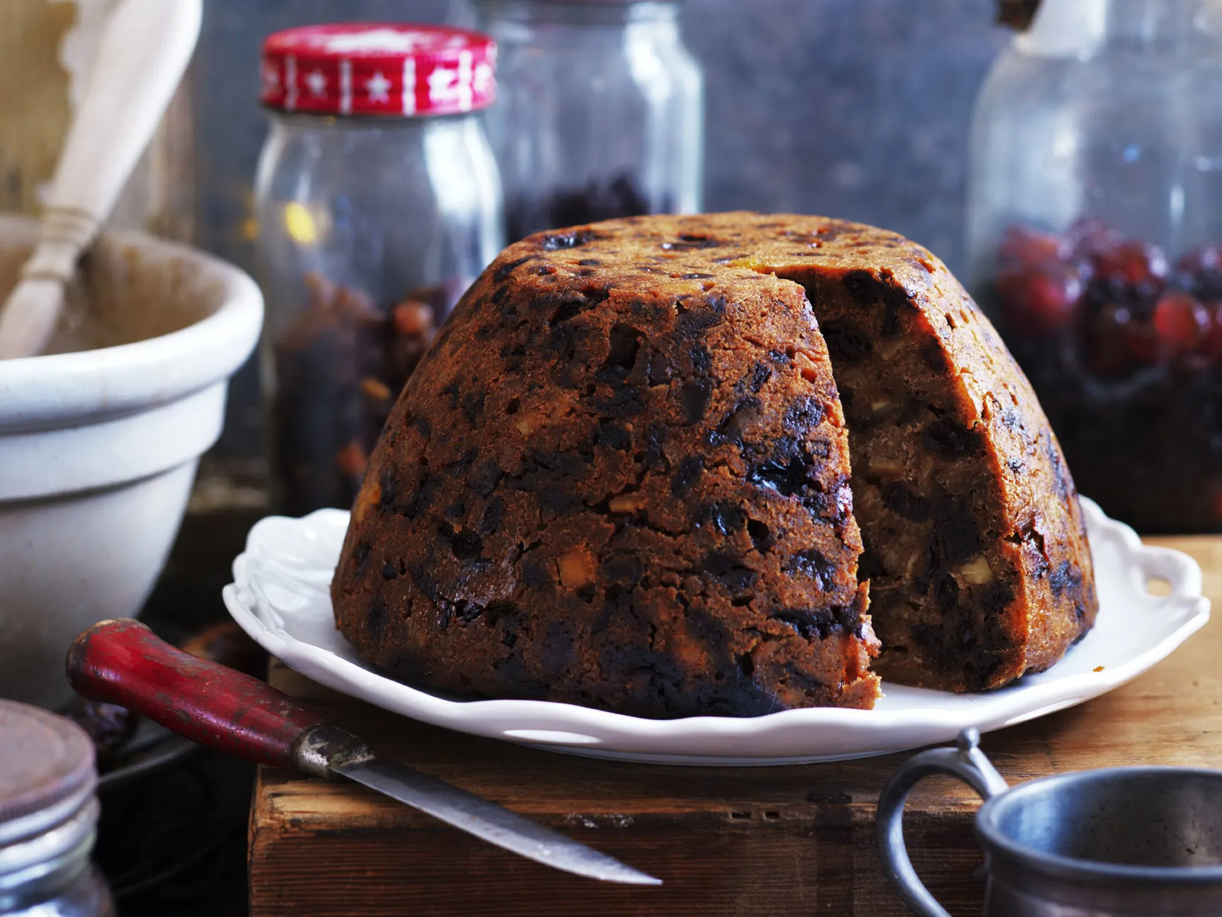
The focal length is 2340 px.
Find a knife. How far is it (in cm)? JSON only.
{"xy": [297, 740], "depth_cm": 62.4}
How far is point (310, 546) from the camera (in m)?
0.761
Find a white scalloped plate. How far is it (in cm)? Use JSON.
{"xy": [788, 735], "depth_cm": 60.6}
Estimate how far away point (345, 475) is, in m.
0.871
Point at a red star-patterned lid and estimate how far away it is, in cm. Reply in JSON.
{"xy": [377, 68], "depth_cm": 81.5}
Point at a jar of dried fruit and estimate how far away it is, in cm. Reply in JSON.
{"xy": [366, 233], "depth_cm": 87.2}
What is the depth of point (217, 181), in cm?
99.2
